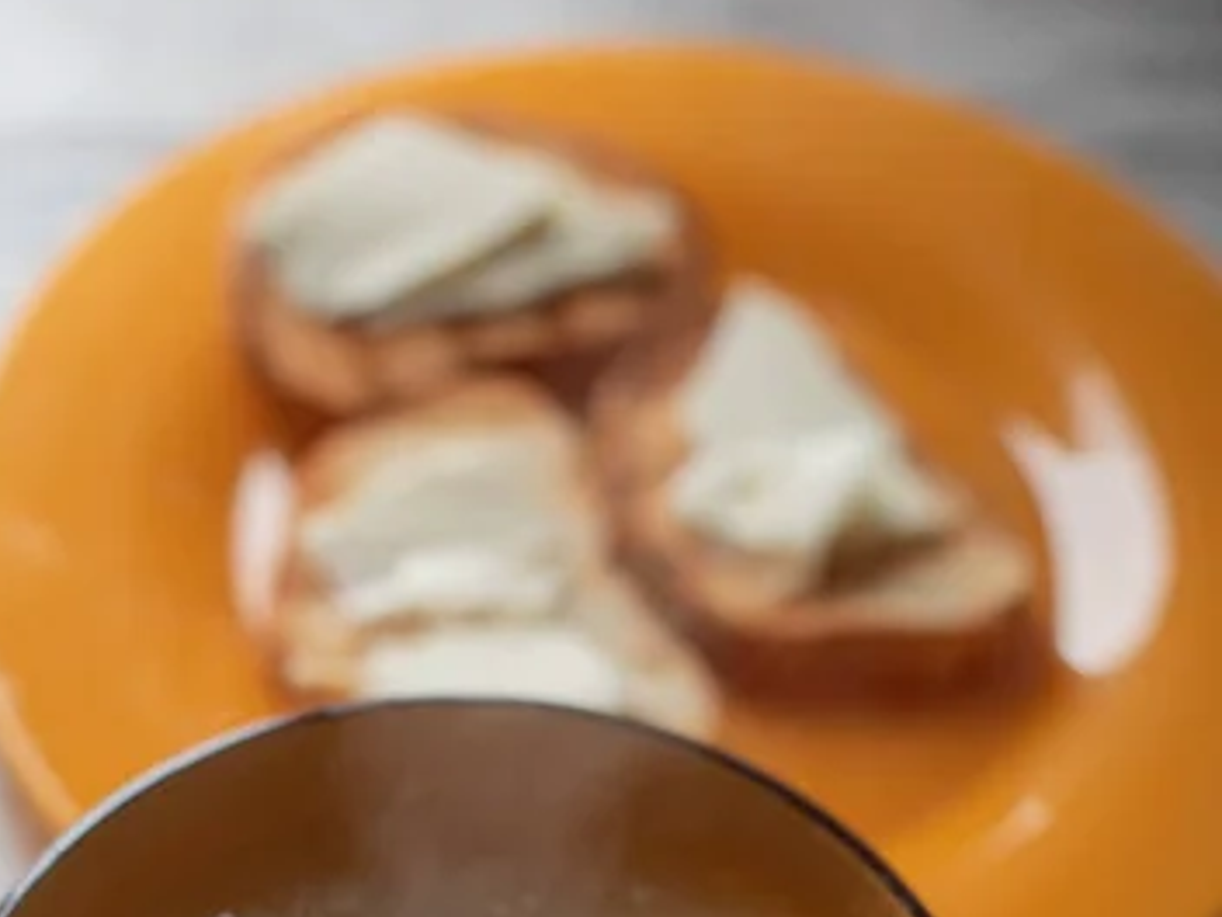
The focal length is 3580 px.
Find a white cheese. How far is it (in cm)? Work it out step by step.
Pixel: (446, 224)
Edge pixels: (248, 224), (675, 224)
Span in the image = 675 - 248 = 427 px
Real span ~ 8.1 cm
Depth = focal length * real span / span in the image = 3580 * 8.1 / 427 = 67.9 cm
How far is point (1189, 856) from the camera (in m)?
0.577
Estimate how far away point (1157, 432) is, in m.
0.651
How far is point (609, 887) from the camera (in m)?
0.490
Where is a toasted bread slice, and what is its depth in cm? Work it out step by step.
Pixel: (463, 620)
Edge pixels: (237, 526), (699, 658)
Span in the image = sqrt((699 - 237)**2 + (658 - 526)**2) = 480 px
Real span ~ 8.4 cm
Depth = focal length * real span / span in the image = 3580 * 8.4 / 480 = 62.6 cm
